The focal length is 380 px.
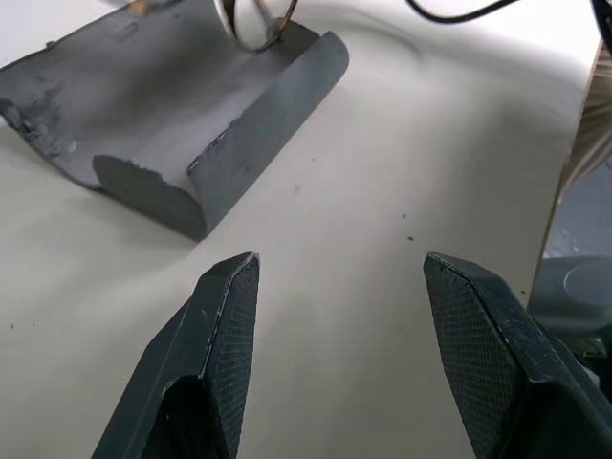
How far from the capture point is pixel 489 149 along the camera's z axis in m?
0.228

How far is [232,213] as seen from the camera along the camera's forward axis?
0.583 ft

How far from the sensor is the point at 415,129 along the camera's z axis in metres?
0.231

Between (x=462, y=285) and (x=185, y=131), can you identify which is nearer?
(x=462, y=285)

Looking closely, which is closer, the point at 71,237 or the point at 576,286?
the point at 71,237

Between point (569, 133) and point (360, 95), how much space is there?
0.466 feet

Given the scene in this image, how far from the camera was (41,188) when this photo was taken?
17.5 cm

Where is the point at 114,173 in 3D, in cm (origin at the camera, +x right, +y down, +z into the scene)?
(-8.1, -2.5, 15.8)

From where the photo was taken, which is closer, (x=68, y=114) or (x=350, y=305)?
(x=350, y=305)

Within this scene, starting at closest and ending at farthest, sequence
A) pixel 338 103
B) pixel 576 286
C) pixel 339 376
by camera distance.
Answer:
pixel 339 376 → pixel 338 103 → pixel 576 286

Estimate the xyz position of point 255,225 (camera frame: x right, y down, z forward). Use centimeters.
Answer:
(-2.4, -0.3, 17.5)

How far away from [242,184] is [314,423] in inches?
4.18

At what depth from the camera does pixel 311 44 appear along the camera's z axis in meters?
0.229

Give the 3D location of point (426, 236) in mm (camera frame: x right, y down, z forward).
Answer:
(57, 2, 182)

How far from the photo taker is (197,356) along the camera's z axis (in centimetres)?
6.1

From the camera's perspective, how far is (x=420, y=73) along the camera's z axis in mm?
271

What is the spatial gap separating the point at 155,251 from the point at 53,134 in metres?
0.089

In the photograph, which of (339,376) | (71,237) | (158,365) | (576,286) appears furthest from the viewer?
(576,286)

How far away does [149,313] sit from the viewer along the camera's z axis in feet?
0.471

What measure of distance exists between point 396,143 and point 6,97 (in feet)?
0.661

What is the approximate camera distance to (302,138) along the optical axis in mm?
216

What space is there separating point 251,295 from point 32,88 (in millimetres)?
176

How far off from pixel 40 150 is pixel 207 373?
178 mm
